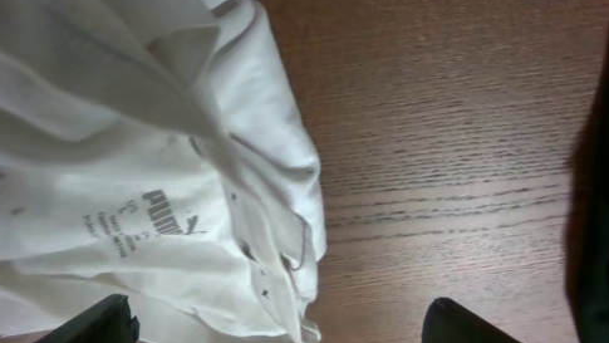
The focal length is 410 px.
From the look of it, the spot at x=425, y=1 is 16.9 cm from the camera.
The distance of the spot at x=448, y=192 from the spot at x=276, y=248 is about 9.3 cm.
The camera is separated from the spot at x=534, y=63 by 18.5 cm.
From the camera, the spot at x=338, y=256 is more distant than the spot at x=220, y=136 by 6.0 cm.
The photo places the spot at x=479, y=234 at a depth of 22.0 cm.
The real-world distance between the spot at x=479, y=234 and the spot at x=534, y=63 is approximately 8.9 cm.
